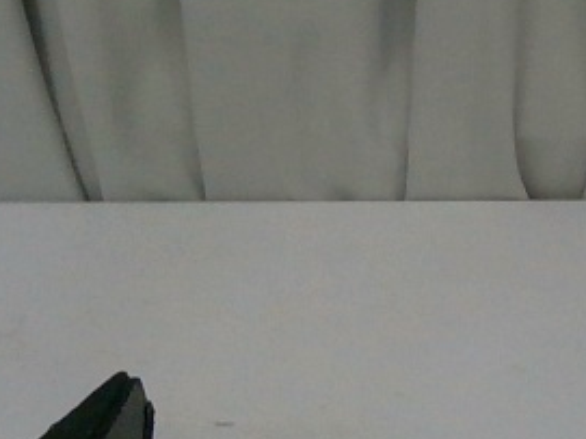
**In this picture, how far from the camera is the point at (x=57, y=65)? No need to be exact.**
roughly 57 centimeters

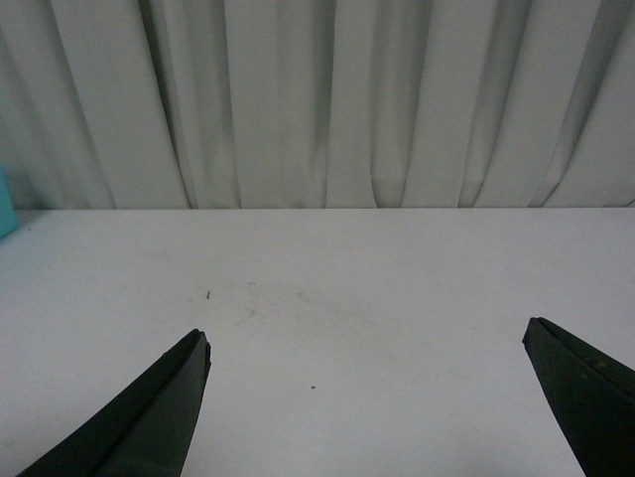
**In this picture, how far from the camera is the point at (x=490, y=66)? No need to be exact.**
roughly 54 centimeters

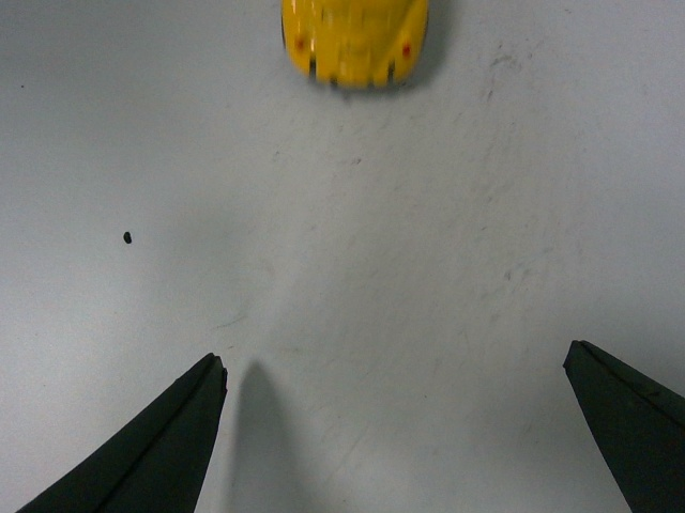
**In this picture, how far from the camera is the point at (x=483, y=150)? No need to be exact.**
roughly 13 centimeters

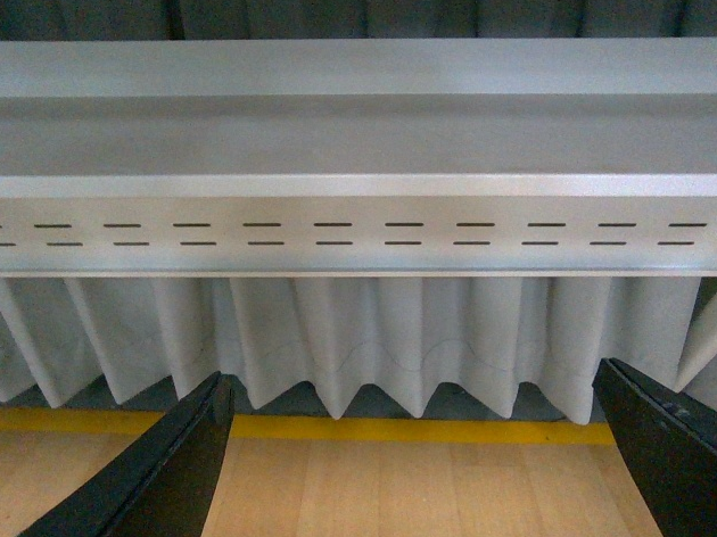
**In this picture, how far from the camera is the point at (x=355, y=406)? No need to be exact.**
roughly 80 centimeters

